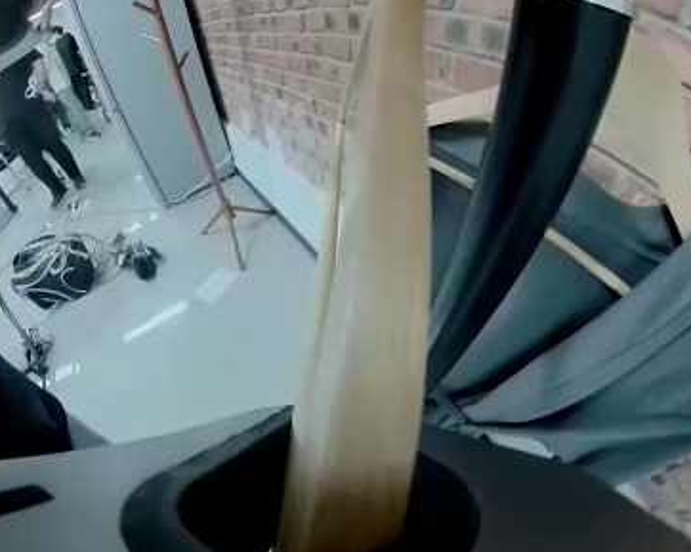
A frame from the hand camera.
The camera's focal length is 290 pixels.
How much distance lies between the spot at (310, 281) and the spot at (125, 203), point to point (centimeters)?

153.5 cm

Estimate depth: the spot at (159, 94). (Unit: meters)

1.147 m

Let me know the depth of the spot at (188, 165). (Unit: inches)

59.0 in

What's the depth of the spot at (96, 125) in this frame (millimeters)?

2346 mm

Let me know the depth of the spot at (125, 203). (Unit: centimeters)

164.6 cm

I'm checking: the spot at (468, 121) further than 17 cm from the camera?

Yes

